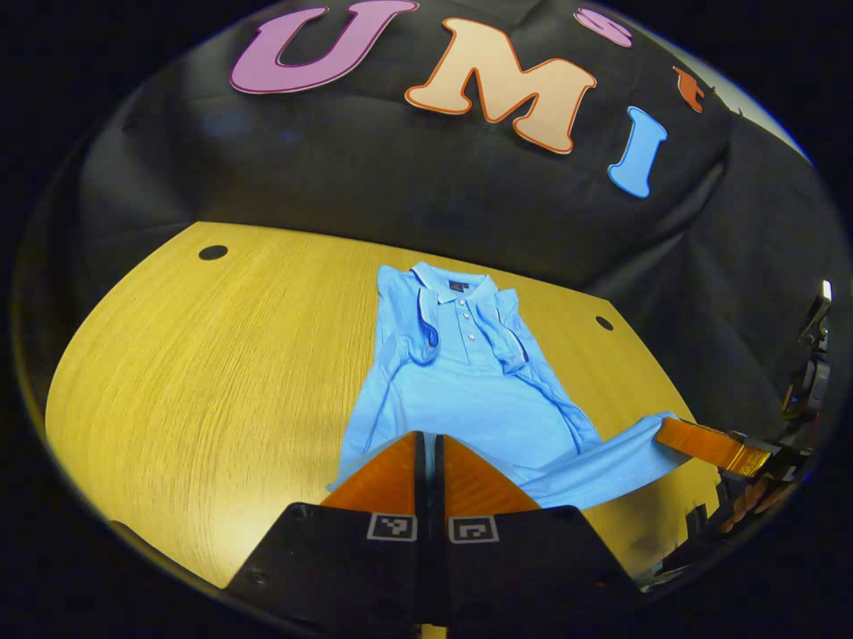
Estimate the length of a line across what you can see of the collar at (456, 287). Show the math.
True size: about 13.2 cm
Opposite edges: (418, 279), (493, 295)
Apparent size = sqrt((493 - 418)^2 + (295 - 279)^2) = 77 px
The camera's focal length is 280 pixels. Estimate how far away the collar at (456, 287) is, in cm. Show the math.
Depth = focal length * true size / apparent size = 280 * 13.2 / 77 = 48.0 cm
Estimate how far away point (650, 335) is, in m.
0.709
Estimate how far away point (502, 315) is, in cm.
43.6
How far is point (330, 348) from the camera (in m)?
0.294
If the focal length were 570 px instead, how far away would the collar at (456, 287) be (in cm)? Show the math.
Depth = focal length * true size / apparent size = 570 * 13.2 / 77 = 97.7 cm
